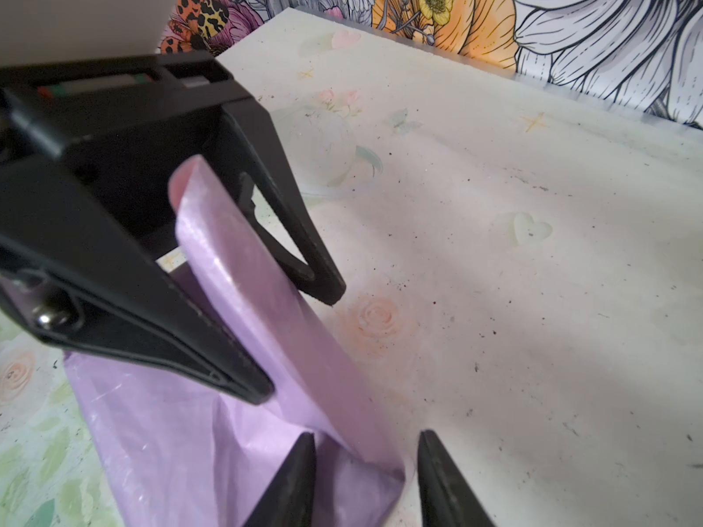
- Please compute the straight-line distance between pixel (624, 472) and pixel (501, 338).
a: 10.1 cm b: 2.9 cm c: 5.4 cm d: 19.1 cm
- a: 10.1 cm
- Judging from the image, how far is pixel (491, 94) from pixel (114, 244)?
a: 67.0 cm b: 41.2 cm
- b: 41.2 cm
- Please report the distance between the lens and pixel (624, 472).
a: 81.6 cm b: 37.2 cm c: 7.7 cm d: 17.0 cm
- d: 17.0 cm
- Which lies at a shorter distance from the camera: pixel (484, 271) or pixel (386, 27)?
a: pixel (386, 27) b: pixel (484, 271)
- b: pixel (484, 271)
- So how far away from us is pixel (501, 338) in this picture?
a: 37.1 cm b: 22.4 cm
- b: 22.4 cm
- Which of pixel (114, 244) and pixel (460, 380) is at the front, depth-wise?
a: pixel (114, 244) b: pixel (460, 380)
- a: pixel (114, 244)
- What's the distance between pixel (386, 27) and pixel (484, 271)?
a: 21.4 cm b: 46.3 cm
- b: 46.3 cm
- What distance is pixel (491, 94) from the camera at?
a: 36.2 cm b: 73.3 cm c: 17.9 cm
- a: 36.2 cm
